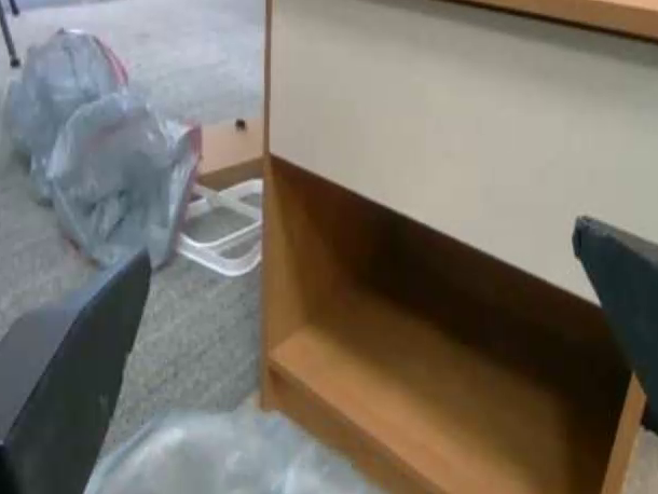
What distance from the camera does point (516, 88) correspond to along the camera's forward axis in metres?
0.402

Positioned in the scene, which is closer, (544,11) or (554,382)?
(544,11)

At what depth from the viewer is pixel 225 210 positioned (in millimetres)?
1099

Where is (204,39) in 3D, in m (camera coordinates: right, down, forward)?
(-0.536, -0.670, 2.202)

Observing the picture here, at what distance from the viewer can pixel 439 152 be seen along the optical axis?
0.458 metres

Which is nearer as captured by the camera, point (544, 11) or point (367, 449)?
point (544, 11)

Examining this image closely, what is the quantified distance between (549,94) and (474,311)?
44.1 centimetres

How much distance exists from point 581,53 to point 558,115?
0.039m

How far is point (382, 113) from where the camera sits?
48.1 cm

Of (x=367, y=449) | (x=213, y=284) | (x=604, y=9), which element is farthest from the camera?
(x=213, y=284)

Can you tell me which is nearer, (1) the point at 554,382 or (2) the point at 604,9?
(2) the point at 604,9

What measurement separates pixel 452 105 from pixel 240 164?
2.574 feet

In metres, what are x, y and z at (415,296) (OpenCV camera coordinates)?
(0.131, 0.054, 0.812)

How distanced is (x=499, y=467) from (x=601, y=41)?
1.218 ft

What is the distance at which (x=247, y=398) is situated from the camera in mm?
735

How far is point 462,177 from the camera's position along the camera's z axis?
45.3 centimetres

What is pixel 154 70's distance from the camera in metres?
1.845

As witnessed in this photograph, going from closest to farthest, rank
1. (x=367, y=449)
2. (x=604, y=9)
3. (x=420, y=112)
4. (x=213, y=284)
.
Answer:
1. (x=604, y=9)
2. (x=420, y=112)
3. (x=367, y=449)
4. (x=213, y=284)

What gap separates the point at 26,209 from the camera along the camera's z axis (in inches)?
40.74

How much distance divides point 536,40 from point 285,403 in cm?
47.5

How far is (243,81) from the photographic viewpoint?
1.797 meters

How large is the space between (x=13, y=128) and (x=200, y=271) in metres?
0.538

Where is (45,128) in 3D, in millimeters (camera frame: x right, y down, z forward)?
(-594, -186, 1077)
